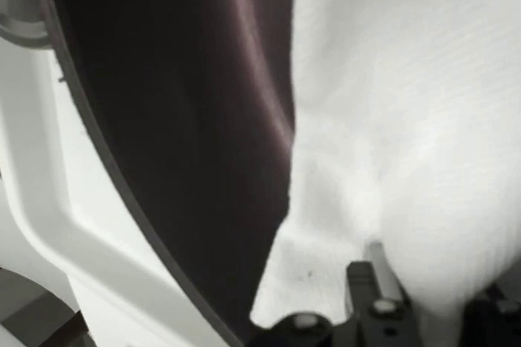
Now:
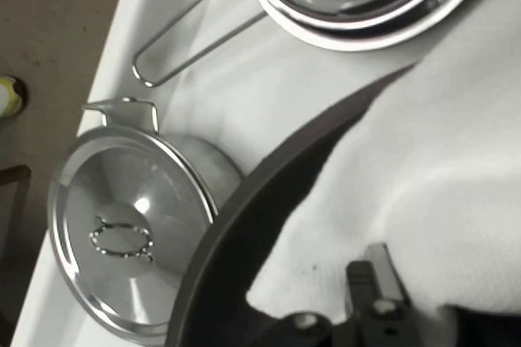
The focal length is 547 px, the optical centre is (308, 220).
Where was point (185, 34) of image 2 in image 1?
out of view
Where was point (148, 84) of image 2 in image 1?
out of view
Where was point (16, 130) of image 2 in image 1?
hidden
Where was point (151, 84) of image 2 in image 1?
out of view
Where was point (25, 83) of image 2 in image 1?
out of view
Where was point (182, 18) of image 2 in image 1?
out of view
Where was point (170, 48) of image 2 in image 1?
out of view
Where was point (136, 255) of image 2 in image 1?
out of view
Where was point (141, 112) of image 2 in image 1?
out of view
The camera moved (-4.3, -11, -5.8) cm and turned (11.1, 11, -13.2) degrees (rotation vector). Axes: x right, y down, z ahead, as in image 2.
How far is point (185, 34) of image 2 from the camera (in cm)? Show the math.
In image 1: out of view, so can't triangulate
Estimated depth ≈ 25.1 cm
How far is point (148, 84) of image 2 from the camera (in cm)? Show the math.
In image 1: out of view, so can't triangulate
Estimated depth ≈ 25.3 cm
